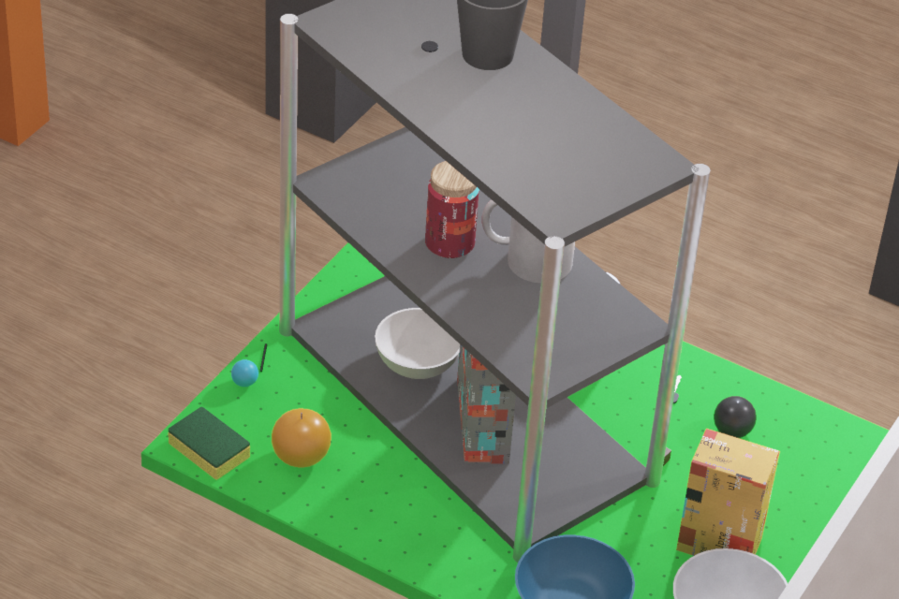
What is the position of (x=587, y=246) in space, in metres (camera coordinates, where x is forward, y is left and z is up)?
(4.533, -0.257, 0.098)

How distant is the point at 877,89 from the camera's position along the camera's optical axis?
4933mm

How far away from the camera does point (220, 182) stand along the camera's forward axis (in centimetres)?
461.4

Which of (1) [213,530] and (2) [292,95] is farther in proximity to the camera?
(1) [213,530]

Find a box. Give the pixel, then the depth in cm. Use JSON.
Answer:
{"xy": [727, 495], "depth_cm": 299.0}

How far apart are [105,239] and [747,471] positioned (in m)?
1.838

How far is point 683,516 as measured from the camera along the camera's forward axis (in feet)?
9.980

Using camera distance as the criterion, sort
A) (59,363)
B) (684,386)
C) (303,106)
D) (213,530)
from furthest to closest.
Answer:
(303,106)
(59,363)
(213,530)
(684,386)

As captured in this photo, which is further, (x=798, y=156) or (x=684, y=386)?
(x=798, y=156)

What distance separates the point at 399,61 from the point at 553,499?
60.6cm

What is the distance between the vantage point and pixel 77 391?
13.740 feet

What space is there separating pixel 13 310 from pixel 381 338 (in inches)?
49.28

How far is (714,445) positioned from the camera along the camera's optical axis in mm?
2998

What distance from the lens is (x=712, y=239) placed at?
4.566 meters

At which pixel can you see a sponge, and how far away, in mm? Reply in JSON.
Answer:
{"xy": [209, 443], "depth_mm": 3144}

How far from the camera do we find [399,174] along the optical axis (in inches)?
125.25

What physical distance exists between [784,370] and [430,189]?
57.75 inches

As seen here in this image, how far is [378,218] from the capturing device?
311.5 centimetres

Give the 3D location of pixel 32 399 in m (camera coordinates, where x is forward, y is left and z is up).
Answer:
(4.169, 0.714, -0.171)
